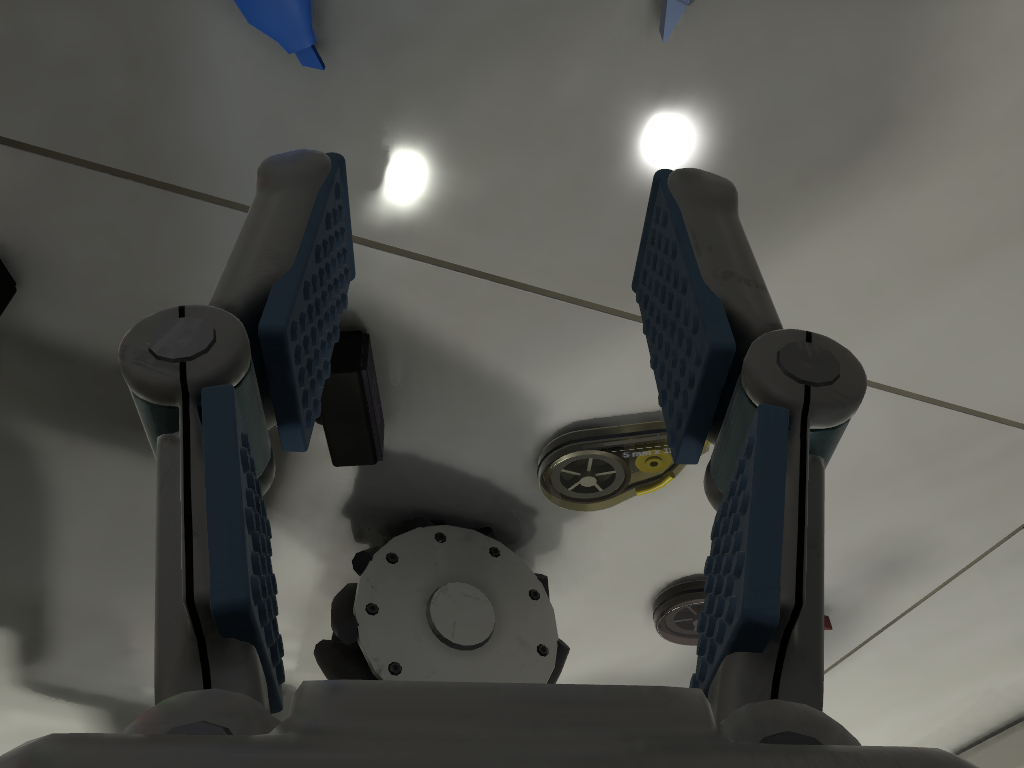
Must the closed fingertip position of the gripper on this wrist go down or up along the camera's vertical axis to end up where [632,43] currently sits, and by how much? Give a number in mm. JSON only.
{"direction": "up", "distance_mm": 81}

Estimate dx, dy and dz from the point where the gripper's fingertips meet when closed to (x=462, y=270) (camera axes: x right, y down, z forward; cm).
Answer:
(-1.6, -2.3, 16.9)

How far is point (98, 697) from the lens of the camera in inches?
21.80

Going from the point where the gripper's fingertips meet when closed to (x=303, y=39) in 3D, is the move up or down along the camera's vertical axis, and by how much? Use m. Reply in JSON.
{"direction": "up", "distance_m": 0.077}

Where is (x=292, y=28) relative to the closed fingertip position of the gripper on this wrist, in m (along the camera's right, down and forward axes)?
(-0.058, -0.079, 0.094)

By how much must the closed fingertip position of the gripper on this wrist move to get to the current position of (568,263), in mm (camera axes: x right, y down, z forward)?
(23, -25, 166)

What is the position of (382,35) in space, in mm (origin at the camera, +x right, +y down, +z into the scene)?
(-38, -102, 243)

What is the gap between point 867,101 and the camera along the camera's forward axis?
0.26m

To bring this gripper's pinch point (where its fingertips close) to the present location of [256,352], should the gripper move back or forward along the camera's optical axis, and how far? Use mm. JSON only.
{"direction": "back", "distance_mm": 22}

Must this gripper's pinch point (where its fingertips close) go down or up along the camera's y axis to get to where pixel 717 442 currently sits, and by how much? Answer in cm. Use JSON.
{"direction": "down", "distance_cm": 2.7}

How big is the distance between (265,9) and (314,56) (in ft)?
0.06

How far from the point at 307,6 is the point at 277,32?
12 mm

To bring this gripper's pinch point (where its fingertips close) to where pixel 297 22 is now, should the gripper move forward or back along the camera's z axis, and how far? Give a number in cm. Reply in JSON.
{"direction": "forward", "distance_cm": 9.3}

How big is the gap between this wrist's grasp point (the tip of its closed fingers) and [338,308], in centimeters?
2.7

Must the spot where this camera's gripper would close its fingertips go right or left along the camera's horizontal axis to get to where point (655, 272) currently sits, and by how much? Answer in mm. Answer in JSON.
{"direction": "right", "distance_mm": 26}

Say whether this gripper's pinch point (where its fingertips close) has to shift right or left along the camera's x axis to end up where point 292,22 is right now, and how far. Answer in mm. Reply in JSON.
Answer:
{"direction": "left", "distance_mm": 58}

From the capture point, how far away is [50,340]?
12.87 inches

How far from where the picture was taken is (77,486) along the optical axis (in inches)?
15.46

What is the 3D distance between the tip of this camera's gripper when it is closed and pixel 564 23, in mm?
137
